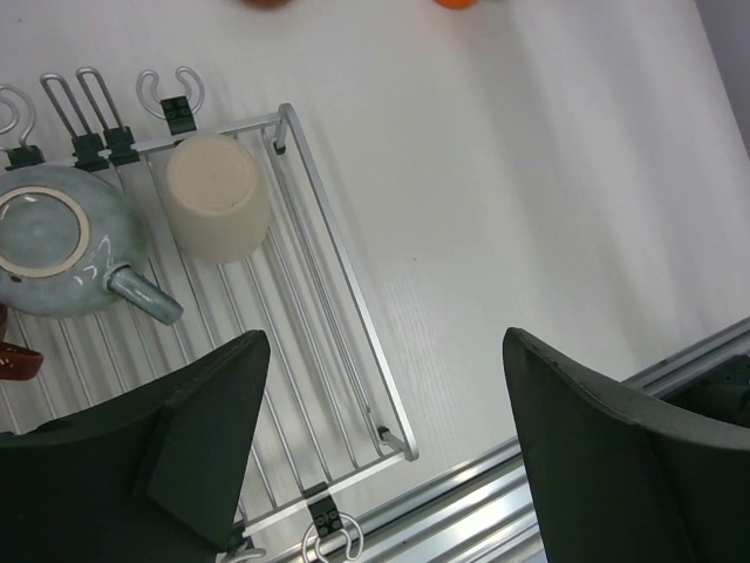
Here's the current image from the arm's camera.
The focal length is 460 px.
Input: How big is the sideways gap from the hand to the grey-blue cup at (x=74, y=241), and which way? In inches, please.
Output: 7.1 inches to the left, approximately.
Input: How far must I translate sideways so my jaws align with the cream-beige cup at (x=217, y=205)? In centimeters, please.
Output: My estimate is 9.9 centimeters to the left.
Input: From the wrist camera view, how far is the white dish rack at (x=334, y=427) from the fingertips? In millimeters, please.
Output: Distance is 305 millimeters.
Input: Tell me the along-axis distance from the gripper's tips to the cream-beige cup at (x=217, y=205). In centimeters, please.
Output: The cream-beige cup at (x=217, y=205) is 12.6 centimeters ahead.
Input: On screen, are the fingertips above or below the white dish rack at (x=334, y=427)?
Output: The fingertips appear above the white dish rack at (x=334, y=427) in the picture.
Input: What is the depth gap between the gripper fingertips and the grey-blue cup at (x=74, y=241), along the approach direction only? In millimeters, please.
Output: Estimated 105 millimeters.
